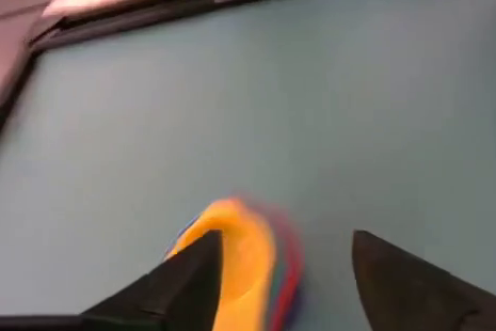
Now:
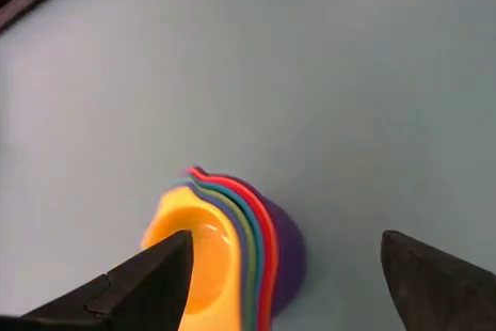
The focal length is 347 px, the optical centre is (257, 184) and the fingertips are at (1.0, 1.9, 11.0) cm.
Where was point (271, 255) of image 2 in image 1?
[295, 269]
